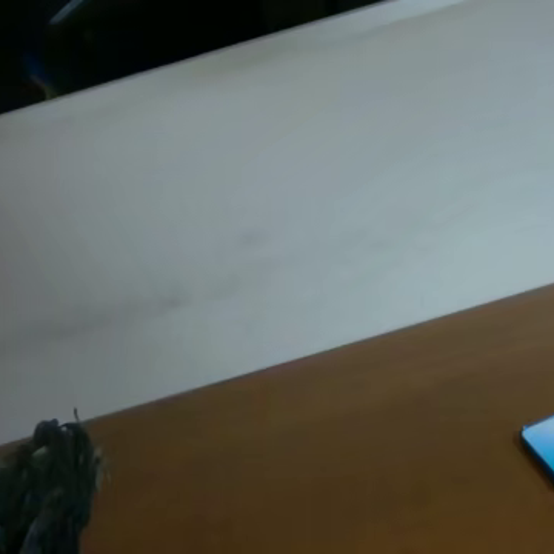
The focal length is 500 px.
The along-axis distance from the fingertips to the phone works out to 23.4 cm.
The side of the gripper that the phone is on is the right.
